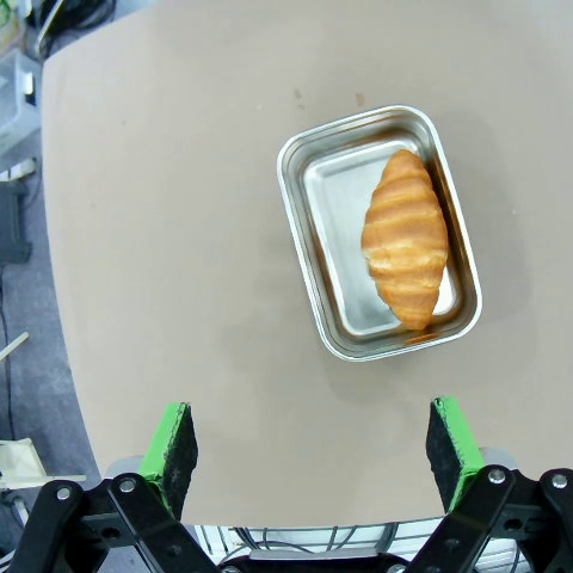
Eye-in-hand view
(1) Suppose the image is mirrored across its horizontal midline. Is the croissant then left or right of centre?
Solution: right
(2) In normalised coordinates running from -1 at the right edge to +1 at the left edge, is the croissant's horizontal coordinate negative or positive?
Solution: negative
